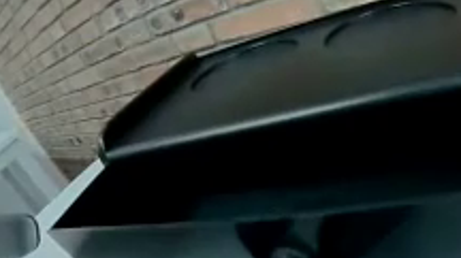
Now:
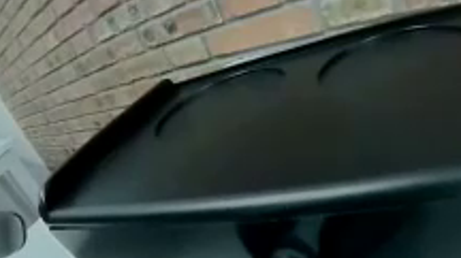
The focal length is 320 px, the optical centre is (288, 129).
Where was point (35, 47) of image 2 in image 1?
[40, 39]
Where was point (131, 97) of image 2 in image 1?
[139, 83]
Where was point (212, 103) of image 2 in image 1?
[238, 65]
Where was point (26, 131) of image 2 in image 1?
[29, 122]
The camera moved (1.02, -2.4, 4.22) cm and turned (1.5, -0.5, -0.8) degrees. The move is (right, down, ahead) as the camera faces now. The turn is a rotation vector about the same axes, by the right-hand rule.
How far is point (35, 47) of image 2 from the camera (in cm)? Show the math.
In image 1: (40, 39)
Lens distortion: too large to triangulate
Depth ~ 89.2 cm
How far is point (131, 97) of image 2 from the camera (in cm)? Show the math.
In image 1: (139, 83)
Lens distortion: too large to triangulate
Depth ~ 78.6 cm
